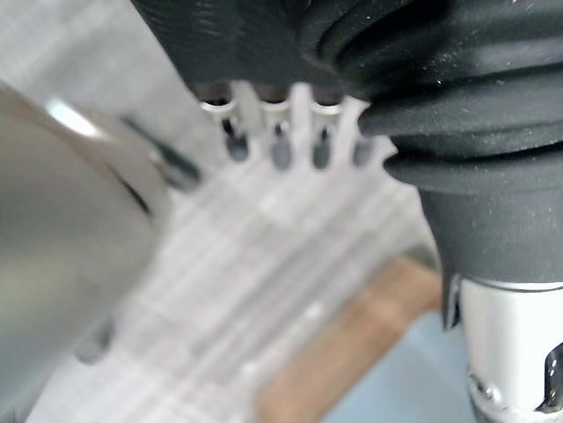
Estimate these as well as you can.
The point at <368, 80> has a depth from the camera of 0.066 m.
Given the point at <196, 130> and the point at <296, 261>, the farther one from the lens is the point at <296, 261>.
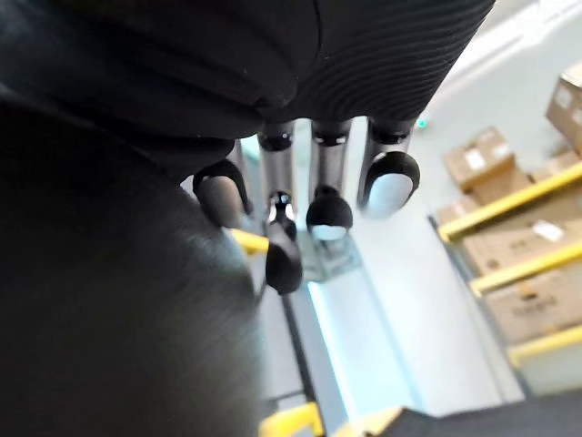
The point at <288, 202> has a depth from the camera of 0.127 m.
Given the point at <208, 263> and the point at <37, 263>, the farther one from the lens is the point at <208, 263>.
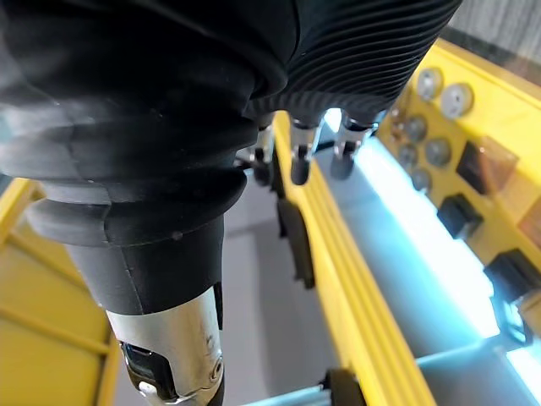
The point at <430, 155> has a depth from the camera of 0.672 m.
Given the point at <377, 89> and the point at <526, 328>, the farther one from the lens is the point at <526, 328>.
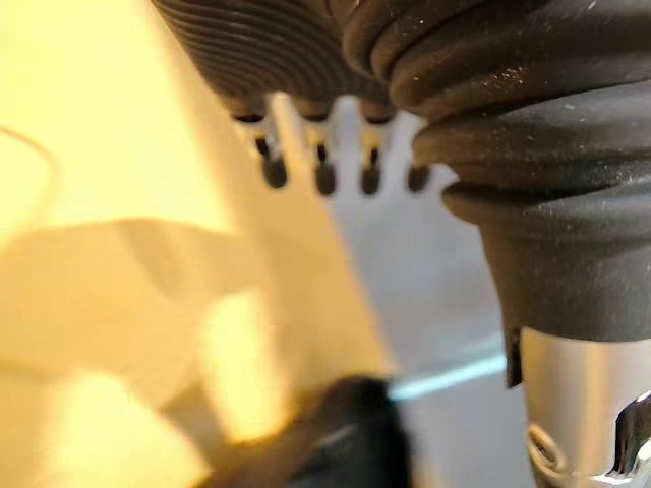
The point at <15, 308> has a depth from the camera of 0.118 m.
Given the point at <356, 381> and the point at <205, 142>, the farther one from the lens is the point at <205, 142>.
